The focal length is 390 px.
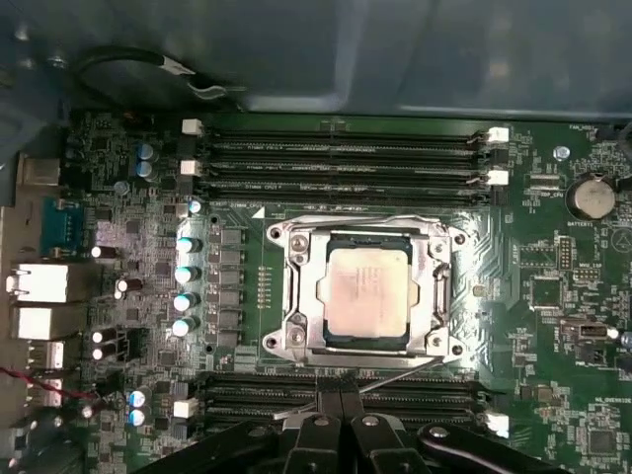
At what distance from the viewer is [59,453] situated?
0.190 metres

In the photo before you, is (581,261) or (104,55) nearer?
(104,55)

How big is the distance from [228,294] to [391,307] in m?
0.080

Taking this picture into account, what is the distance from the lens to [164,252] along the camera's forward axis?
0.202m

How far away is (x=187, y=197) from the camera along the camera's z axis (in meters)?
0.197

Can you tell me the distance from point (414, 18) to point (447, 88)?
5.7 centimetres

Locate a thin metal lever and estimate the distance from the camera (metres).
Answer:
(380, 383), 0.195 metres

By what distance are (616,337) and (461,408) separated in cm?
8.2

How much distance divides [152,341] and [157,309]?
0.016 m

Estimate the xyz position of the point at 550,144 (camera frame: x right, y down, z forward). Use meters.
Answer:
(0.123, -0.050, 0.202)

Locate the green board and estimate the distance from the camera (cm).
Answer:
(553,296), 19.9 cm

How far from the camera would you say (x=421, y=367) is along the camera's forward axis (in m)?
0.196

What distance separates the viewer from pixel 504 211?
0.201m

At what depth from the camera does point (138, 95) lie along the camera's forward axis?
0.188 metres

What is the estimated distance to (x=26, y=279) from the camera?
0.567ft

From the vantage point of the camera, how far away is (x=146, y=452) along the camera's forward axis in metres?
0.199

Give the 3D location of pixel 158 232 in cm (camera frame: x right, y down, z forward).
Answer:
(-8.0, -0.4, 20.2)

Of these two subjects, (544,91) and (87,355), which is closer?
(544,91)

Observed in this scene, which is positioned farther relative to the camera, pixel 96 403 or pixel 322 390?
pixel 96 403

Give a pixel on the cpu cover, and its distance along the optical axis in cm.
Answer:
(432,285), 19.3 cm
